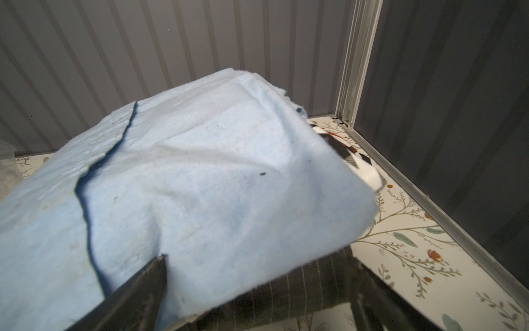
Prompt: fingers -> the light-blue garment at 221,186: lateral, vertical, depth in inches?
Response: 0.8 inches left, then 1.3 inches up, then 0.9 inches forward

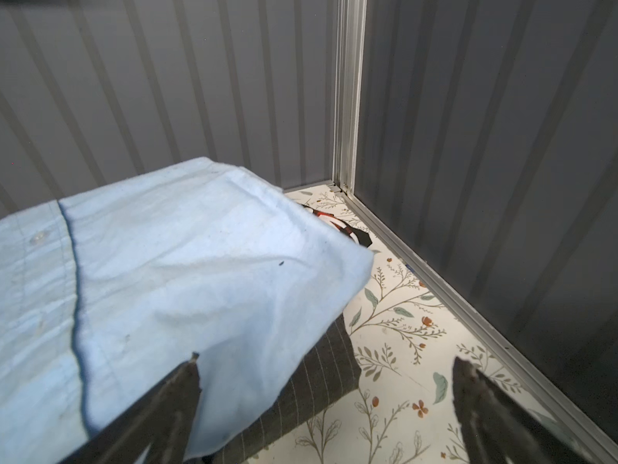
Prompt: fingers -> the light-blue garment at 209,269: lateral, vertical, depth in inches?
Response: 2.7 inches left, then 0.1 inches up, then 2.3 inches forward

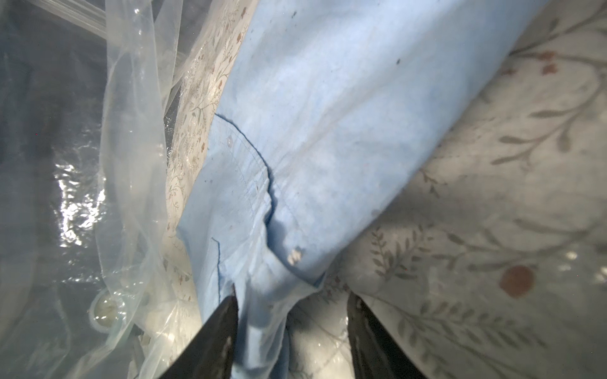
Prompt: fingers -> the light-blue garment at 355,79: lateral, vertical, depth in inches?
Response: 1.1 inches right, then 3.3 inches up, then 2.1 inches forward

